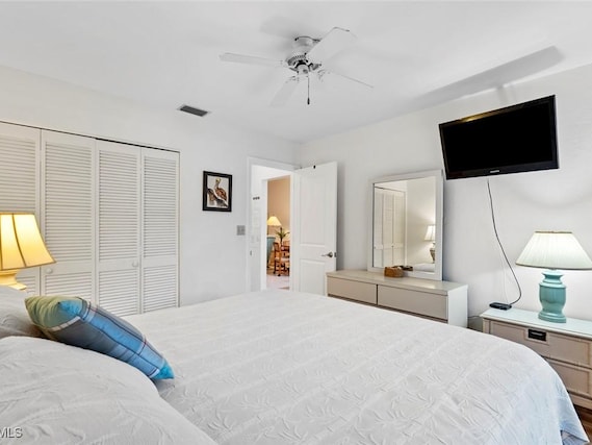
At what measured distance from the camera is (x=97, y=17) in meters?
1.71

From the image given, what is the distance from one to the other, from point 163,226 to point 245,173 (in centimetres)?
120

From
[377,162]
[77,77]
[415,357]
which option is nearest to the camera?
[415,357]

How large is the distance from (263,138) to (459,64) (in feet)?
7.77

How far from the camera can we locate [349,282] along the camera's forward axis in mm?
3282

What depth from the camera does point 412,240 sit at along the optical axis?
10.7ft

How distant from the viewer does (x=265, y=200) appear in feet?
18.1

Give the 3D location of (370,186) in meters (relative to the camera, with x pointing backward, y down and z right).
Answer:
(-3.62, -0.43, 0.88)

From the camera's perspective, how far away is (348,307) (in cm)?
211

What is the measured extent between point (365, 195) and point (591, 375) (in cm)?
239

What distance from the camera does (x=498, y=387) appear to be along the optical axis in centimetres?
112

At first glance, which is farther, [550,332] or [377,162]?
[377,162]

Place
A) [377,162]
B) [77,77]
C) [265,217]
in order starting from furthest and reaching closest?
[265,217] > [377,162] > [77,77]

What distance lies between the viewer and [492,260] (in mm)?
2760

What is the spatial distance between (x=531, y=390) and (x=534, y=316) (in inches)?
59.3

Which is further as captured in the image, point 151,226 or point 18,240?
point 151,226

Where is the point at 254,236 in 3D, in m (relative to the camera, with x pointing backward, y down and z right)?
(-5.18, 0.23, -0.72)

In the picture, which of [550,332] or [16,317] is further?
[550,332]

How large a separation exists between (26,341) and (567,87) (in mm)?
3516

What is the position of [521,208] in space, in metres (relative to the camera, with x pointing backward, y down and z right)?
(-2.62, -0.11, 1.88)

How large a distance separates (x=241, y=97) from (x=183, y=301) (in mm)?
2171

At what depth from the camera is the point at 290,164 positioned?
14.3 ft

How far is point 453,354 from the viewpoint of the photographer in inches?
54.3
